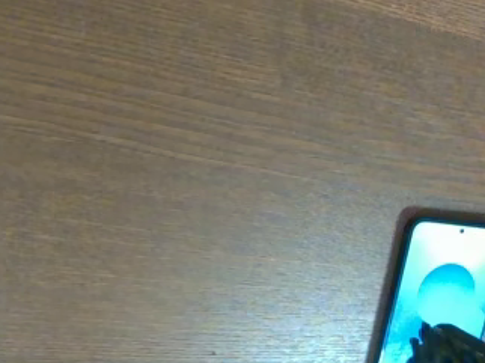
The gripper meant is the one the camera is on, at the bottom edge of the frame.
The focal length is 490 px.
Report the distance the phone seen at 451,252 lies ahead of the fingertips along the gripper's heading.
194 millimetres
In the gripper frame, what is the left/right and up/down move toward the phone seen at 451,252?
right by 166 millimetres, down by 116 millimetres
